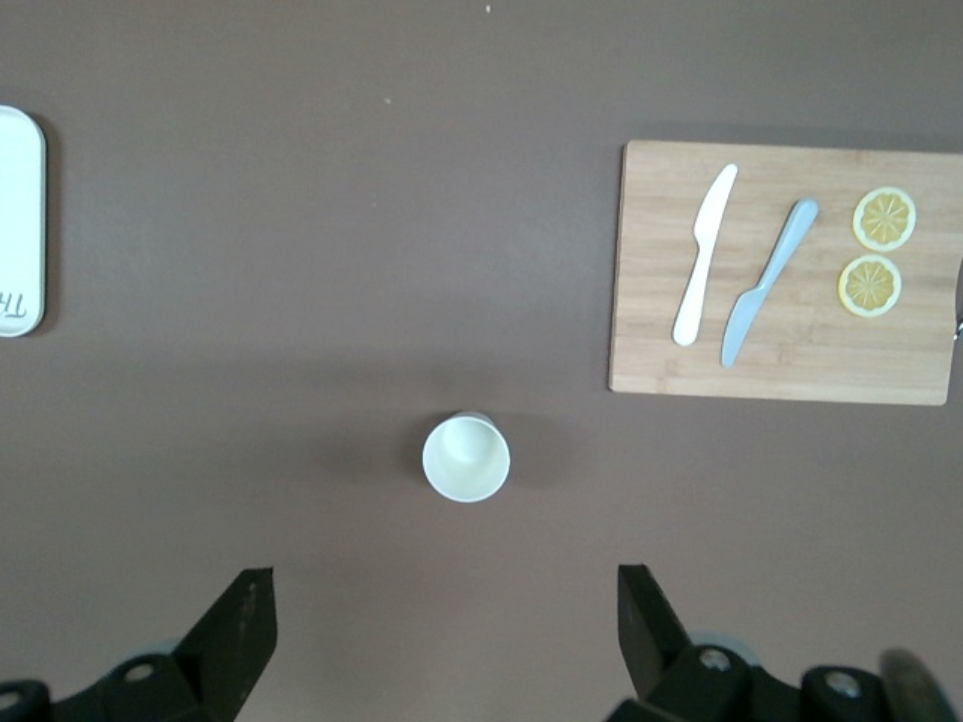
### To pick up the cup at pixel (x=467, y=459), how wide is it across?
About 7.9 centimeters.

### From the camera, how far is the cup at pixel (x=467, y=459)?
Depth: 54.7 centimeters.

